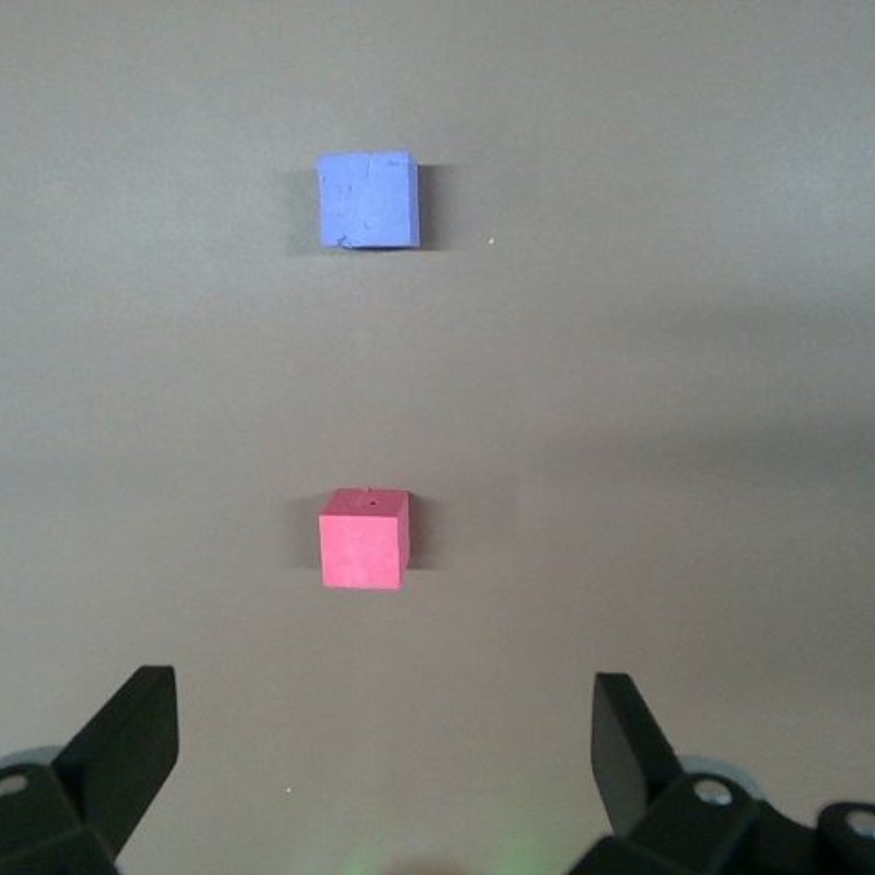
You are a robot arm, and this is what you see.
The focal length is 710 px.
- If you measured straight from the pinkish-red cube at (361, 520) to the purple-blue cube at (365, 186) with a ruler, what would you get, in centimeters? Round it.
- approximately 23 cm
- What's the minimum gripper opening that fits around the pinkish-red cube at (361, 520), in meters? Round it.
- approximately 0.06 m
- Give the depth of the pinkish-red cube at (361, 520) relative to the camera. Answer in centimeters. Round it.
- approximately 52 cm
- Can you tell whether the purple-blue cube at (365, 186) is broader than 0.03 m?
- yes
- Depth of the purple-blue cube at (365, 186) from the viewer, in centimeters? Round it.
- approximately 46 cm
